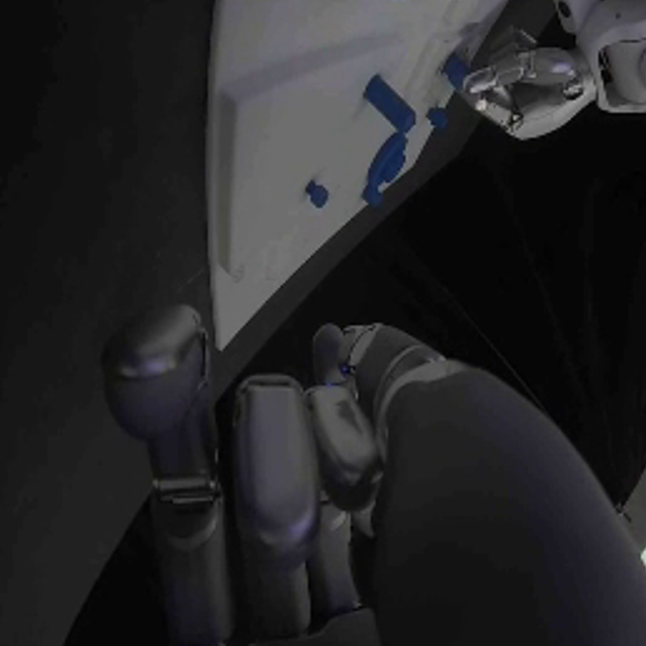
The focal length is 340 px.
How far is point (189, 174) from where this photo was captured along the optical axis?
17.3cm

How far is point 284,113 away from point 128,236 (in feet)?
0.297

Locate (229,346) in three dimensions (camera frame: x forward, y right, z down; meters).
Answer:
(0.354, -0.098, 0.017)

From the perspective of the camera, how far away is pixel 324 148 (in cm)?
23.8

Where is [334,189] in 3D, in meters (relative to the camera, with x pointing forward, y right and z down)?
(0.318, 0.007, -0.101)

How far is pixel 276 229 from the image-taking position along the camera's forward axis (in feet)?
0.855

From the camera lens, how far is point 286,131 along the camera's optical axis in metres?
0.186

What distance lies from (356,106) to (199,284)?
0.148m

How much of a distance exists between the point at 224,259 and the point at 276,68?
0.327ft

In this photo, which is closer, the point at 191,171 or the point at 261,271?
the point at 191,171

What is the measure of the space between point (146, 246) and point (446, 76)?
33.8cm

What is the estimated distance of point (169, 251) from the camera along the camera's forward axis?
19.5cm

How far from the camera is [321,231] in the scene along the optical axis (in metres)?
0.383

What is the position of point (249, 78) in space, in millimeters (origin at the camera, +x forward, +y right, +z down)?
(149, -39, -91)

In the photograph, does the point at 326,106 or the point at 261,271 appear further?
the point at 261,271

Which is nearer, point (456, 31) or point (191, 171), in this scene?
point (191, 171)

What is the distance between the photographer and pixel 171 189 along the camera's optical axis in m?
0.169

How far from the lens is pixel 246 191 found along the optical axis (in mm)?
190

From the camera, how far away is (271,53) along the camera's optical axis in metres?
0.150

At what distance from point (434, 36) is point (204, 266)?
0.763ft

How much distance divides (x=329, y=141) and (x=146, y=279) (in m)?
0.139
